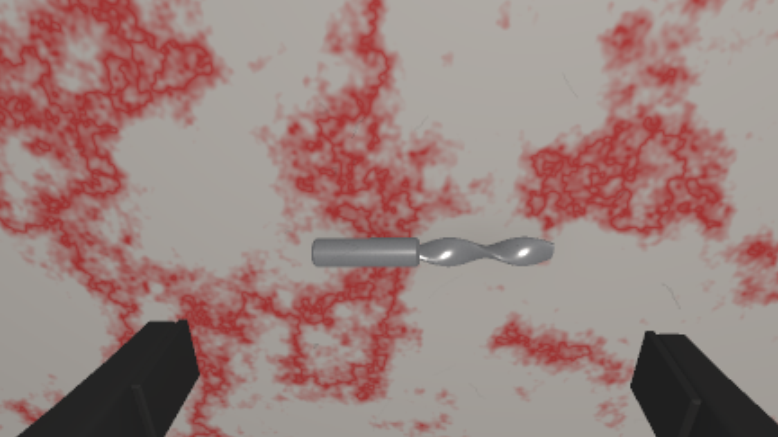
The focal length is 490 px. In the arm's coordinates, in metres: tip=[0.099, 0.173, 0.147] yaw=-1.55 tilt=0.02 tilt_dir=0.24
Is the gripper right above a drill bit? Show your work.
Drill bit: at (425, 250)
Spot straight below the gripper: (418, 200)
Offset right in the picture ≈ 0.004 m
Offset up in the picture ≈ -0.019 m
Picture right, in the arm's axes = (cos(yaw), sin(yaw)) = (cos(-1.55), sin(-1.55)) = (0.021, -1.000)
Picture up, in the arm's axes = (-sin(yaw), cos(yaw)) = (1.000, 0.021)
Move = offset right × picture right + offset up × picture up = 0.004 × (0.021, -1.000) + (-0.019) × (1.000, 0.021) = (-0.019, -0.004) m
Target = tip + move = (0.099, 0.173) + (-0.019, -0.004) = (0.080, 0.169) m
Distance to move = √((-0.019)² + (-0.004)²) = 0.019 m
Lined up (within 0.02 m)? 0.019 < 0.02, so yes
